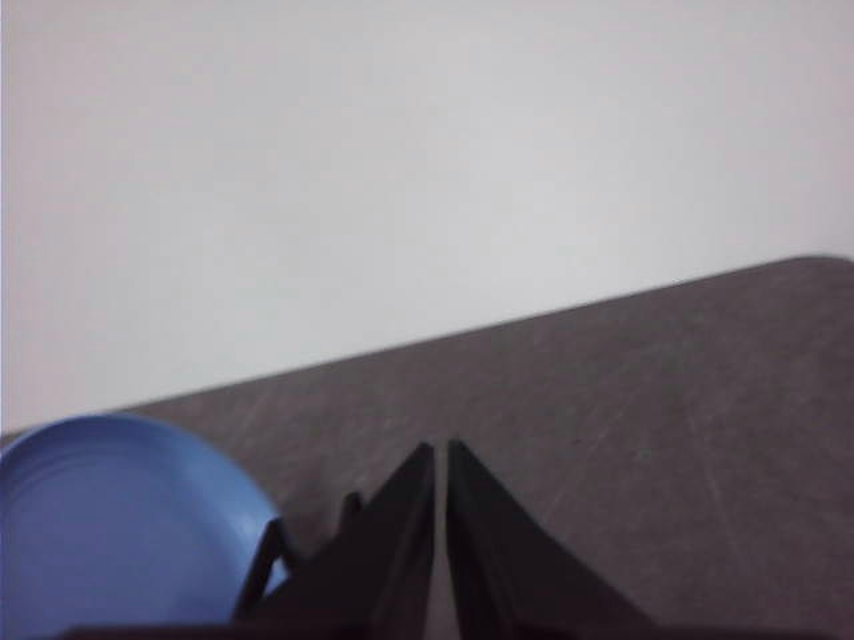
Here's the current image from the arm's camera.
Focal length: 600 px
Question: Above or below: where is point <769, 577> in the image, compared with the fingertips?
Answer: below

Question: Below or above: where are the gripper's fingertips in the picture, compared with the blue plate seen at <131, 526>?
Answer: above

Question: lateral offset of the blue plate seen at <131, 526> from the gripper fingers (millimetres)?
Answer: left: 185 mm

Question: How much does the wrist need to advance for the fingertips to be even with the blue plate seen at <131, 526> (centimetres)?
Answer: 19.1 cm

